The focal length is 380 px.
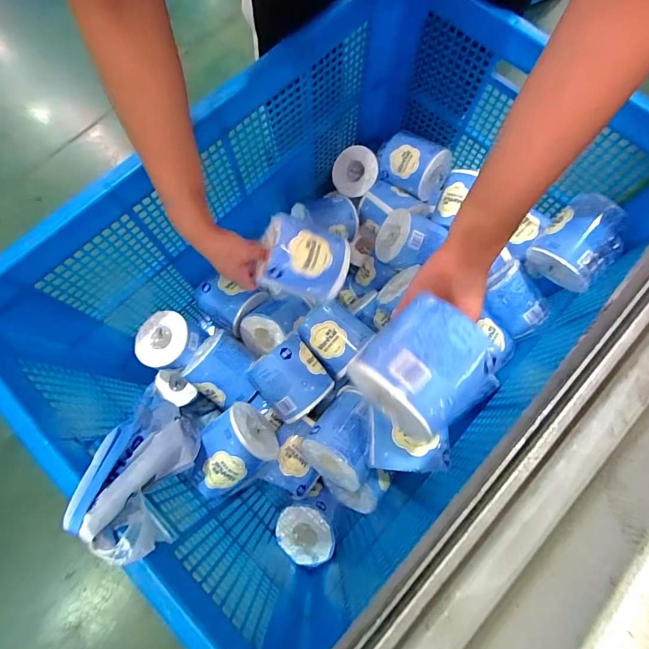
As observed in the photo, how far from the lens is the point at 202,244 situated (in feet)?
1.508

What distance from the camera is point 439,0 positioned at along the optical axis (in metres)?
0.561

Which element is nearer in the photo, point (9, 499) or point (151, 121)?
point (151, 121)

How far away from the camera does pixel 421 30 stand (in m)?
0.612

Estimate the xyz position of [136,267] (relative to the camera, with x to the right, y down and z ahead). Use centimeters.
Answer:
(-28.6, -8.8, 57.3)

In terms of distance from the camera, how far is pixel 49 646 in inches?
29.05

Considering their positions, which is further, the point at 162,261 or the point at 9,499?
the point at 9,499

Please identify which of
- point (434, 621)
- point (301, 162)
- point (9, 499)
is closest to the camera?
point (434, 621)

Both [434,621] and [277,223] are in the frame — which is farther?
[277,223]

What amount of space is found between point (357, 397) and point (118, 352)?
44.3cm

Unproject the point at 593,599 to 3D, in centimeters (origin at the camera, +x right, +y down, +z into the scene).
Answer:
(8.5, 8.7, 12.0)

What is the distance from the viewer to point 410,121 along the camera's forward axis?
30.08 inches

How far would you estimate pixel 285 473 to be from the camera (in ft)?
1.933

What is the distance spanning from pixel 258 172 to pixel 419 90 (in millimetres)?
345

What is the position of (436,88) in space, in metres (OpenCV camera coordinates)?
(0.199, -0.421, 0.671)

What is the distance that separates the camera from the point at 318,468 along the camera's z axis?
1.906 feet

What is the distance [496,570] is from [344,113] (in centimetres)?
75.1

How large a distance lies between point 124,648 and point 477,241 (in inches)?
38.23

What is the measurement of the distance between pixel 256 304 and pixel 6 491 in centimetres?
74.9

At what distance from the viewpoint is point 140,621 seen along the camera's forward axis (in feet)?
2.470

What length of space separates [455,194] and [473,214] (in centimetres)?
36.2

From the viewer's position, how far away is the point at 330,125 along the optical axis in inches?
27.62

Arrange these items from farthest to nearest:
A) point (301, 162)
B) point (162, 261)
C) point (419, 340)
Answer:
1. point (301, 162)
2. point (162, 261)
3. point (419, 340)
